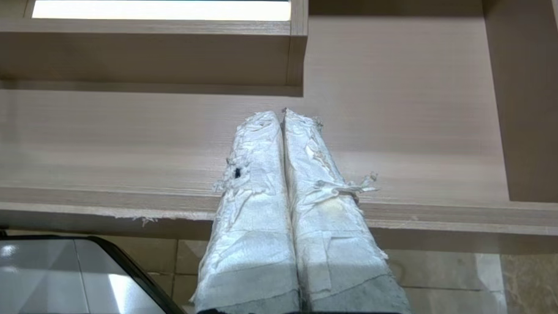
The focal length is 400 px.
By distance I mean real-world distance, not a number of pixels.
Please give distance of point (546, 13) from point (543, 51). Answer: about 3.9 cm
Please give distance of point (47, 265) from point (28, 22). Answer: about 28.3 cm
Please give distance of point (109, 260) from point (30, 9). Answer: about 40.7 cm
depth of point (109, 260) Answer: about 47.8 cm
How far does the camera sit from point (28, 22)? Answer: about 41.2 cm
